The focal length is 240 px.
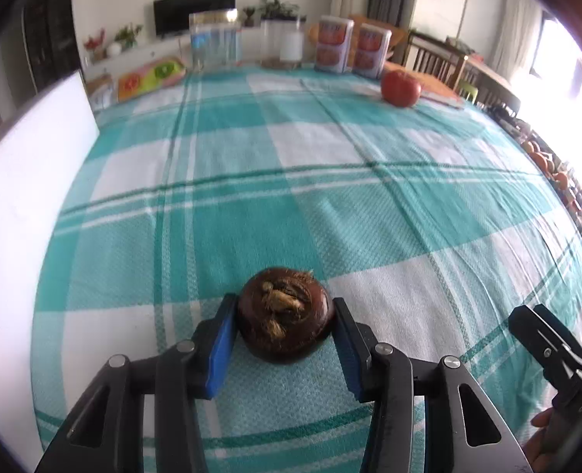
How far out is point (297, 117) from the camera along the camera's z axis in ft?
0.807

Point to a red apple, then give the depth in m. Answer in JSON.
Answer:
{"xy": [401, 87], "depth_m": 0.285}

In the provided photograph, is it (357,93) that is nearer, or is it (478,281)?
(478,281)

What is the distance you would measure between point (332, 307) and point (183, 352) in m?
0.066

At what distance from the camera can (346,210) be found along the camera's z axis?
0.168 meters

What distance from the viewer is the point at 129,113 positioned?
0.250 meters

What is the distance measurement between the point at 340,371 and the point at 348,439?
0.127 ft

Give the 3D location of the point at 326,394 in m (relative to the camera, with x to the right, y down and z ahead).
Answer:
(0.019, 0.078, 0.099)

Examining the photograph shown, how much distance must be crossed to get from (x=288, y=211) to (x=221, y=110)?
0.178 meters

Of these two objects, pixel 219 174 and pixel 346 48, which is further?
pixel 346 48

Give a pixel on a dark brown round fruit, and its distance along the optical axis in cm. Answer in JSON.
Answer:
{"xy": [285, 315], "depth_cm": 9.2}

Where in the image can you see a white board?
[23,203]

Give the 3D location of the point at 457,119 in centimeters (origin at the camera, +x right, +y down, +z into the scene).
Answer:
(34.0, -23.9, 35.3)

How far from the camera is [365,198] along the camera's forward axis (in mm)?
177

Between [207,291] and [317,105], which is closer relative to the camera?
[207,291]

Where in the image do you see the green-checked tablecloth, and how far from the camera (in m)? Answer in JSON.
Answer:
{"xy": [324, 203], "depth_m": 0.170}

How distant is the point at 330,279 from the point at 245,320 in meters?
0.060

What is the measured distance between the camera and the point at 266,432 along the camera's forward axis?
0.085 metres

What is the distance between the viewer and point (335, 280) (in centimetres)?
13.6

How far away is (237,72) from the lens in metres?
0.343

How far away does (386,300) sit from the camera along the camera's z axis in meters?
0.130
